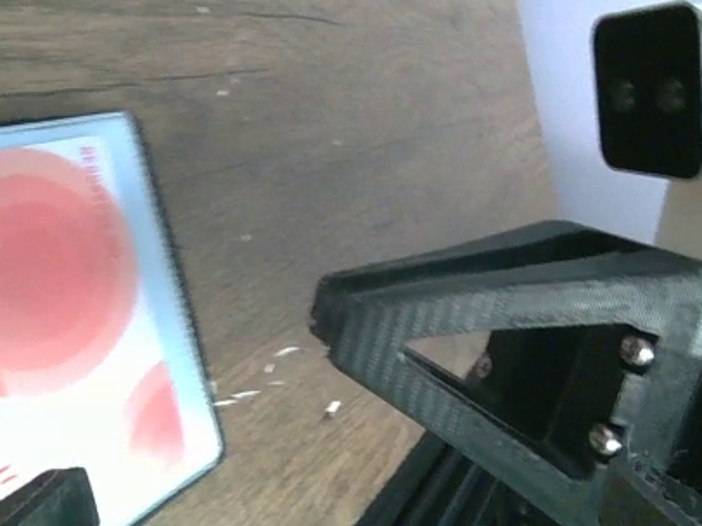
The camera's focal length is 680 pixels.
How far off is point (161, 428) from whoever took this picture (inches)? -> 6.8 in
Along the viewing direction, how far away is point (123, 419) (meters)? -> 0.162 m
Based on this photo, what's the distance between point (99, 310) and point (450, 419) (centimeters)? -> 8.5 cm
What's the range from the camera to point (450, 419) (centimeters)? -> 14.7 cm
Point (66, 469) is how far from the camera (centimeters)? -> 9.0 cm
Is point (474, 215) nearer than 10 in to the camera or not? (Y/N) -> N
